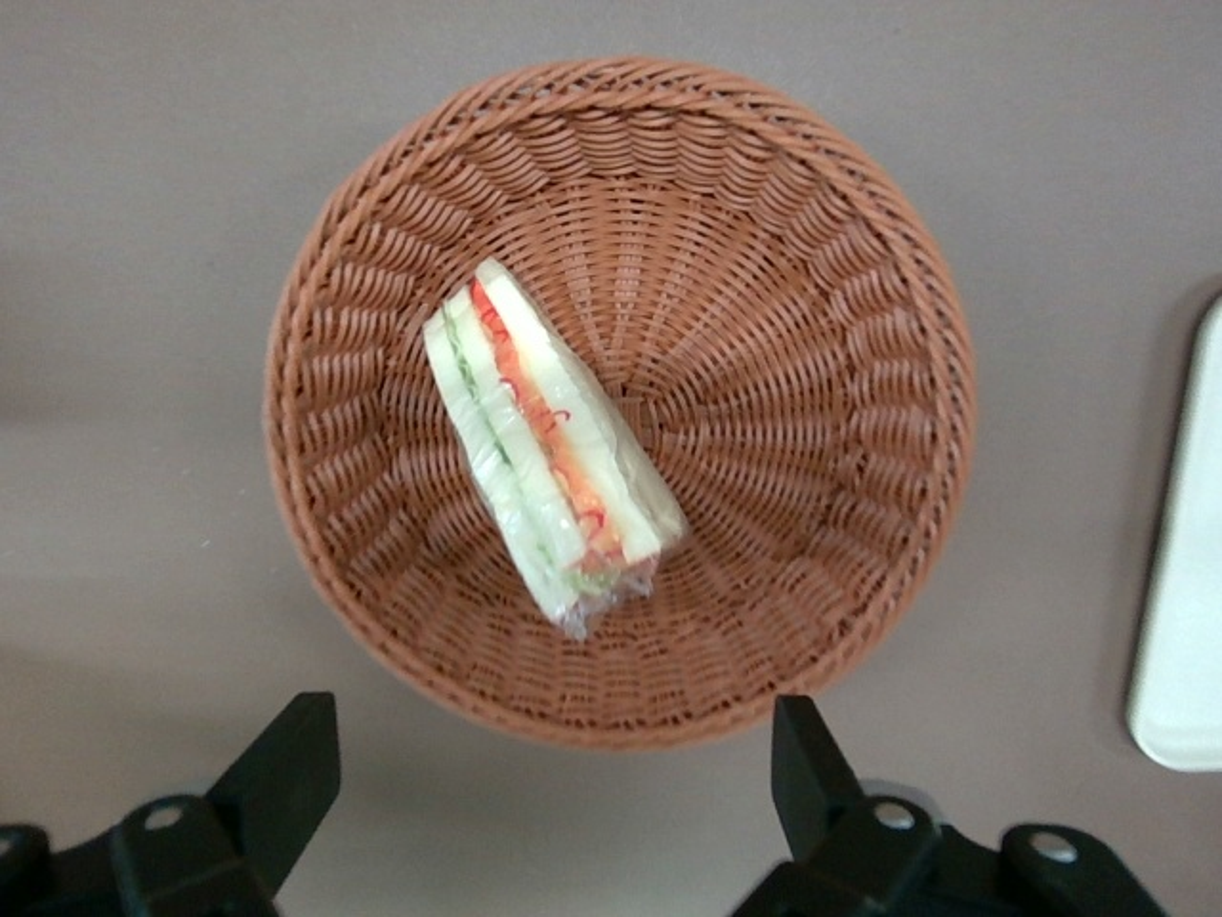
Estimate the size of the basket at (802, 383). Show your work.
True size ~ 28.5 cm
Edge pixels: (266, 403), (972, 403)
Size in pixels = 972 - 266 = 706 px
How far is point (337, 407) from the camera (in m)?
0.322
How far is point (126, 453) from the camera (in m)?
0.361
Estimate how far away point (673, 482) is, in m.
0.352
